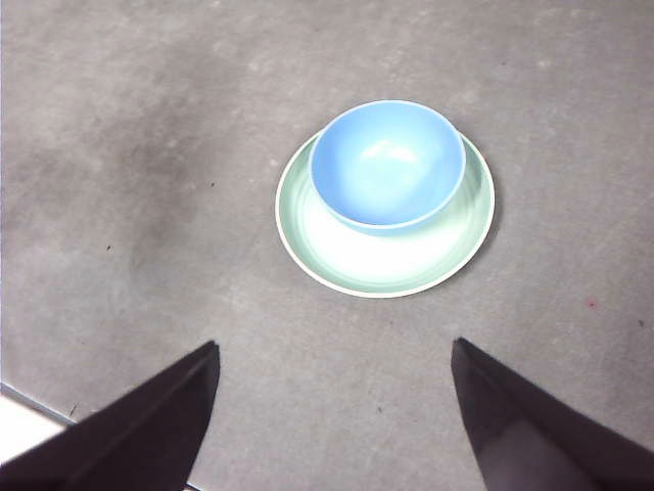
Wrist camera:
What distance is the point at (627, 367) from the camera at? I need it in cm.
35.7 cm
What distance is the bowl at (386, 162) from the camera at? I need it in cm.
46.9 cm
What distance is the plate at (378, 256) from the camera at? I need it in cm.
42.5 cm
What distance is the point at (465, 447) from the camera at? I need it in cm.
35.0 cm
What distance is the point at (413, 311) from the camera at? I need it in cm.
40.1 cm
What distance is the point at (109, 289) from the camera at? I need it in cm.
45.3 cm
